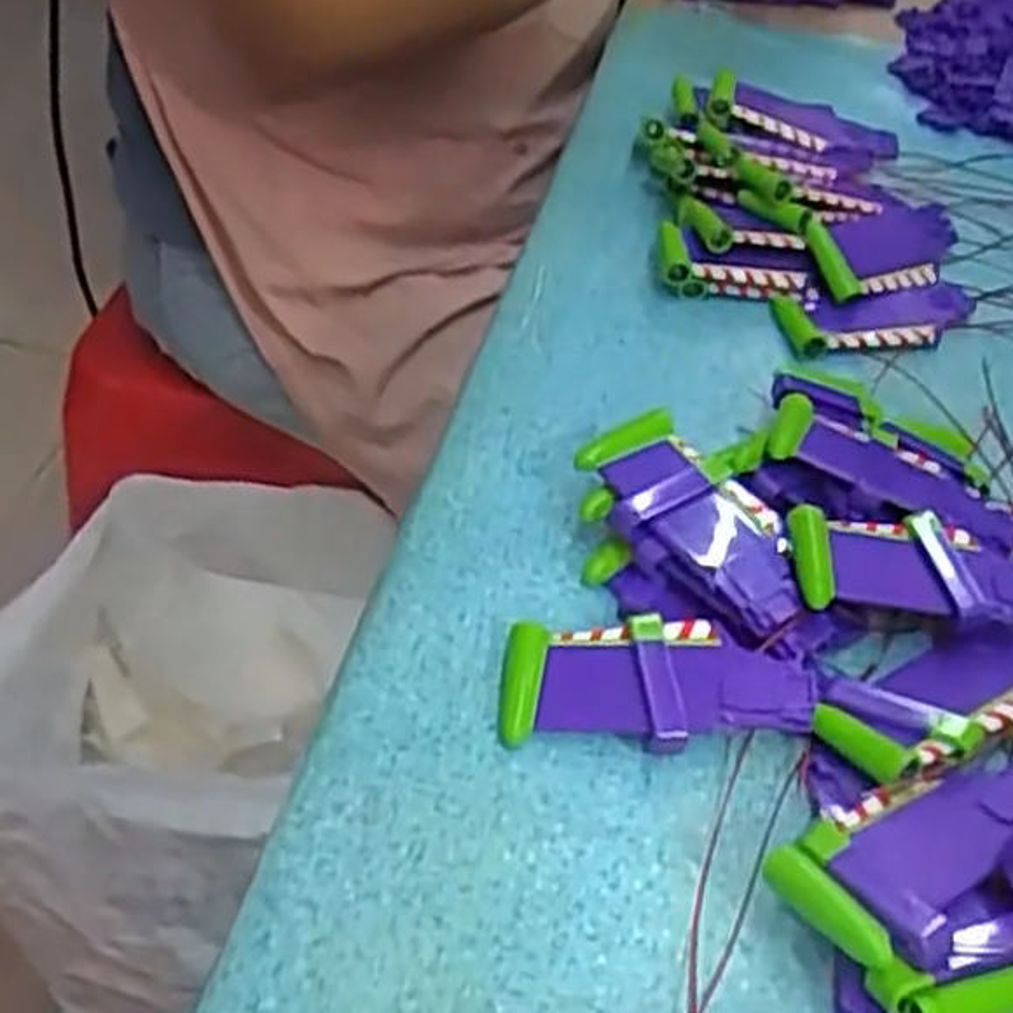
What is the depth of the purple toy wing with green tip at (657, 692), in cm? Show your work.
Endpoints: (500, 682), (816, 682)
Physical size ≈ 9.3 cm
Size in the image = 816 - 500 = 316 px
Focal length ≈ 1230 px
Distance from the camera = focal length · physical size / size in the image = 1230 · 9.3 / 316 = 36.2 cm
